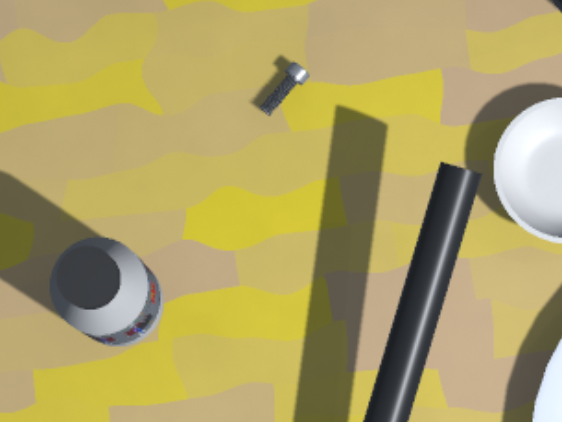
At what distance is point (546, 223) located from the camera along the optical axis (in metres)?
1.07

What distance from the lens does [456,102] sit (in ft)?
3.60

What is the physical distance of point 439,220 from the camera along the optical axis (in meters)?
1.02

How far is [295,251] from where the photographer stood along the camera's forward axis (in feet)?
3.57

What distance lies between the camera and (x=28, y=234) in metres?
1.10
